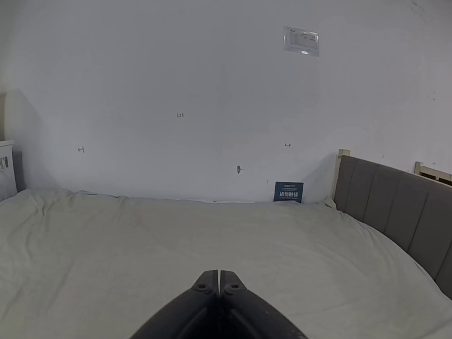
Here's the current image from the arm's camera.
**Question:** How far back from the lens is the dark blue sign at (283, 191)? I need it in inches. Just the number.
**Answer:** 48.0

